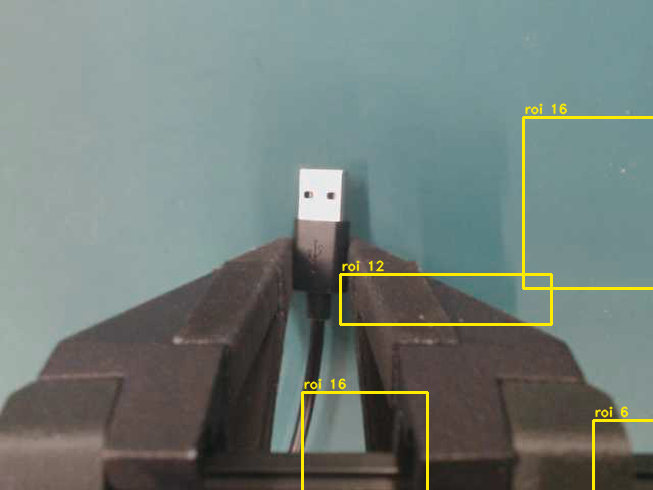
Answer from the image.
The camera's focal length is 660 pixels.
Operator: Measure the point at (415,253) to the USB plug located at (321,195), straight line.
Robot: 27mm
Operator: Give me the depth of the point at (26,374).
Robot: 172mm
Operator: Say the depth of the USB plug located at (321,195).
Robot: 160mm
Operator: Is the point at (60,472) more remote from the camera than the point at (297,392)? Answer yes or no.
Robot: No
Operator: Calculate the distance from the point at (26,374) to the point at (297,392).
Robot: 71mm
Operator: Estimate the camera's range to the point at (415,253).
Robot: 164mm
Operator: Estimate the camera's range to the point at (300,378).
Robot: 170mm
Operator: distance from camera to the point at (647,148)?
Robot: 158mm
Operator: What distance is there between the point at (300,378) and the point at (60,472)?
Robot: 111mm
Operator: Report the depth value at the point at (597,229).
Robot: 162mm
